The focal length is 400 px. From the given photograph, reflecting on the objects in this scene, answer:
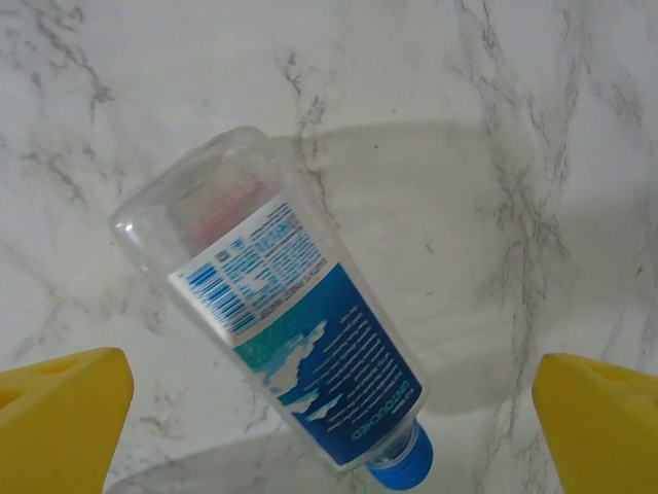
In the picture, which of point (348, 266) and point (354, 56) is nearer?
point (348, 266)

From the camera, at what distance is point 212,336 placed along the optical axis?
115 millimetres

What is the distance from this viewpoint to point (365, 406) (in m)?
0.133

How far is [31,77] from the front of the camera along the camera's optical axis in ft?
0.400

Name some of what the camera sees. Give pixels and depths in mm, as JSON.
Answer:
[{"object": "blue-labelled bottle", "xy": [298, 319], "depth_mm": 117}]

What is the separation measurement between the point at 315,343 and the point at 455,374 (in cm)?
14.4

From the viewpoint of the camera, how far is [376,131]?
0.585ft

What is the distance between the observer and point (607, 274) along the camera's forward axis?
281 millimetres

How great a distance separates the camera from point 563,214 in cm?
24.7

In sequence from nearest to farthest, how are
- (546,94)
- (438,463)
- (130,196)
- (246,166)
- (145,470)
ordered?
(246,166) → (130,196) → (145,470) → (546,94) → (438,463)

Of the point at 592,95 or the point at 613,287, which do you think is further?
the point at 613,287

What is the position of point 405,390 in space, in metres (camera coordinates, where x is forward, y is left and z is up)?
(0.140, -0.027, -0.051)

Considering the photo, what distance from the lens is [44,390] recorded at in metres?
0.071

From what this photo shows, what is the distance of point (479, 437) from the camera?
25.4cm

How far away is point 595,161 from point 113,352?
281 millimetres

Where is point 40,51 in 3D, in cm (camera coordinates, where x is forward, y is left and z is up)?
(12.2, 8.8, 5.9)

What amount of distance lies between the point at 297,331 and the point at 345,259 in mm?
27

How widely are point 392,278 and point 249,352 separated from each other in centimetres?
10.0
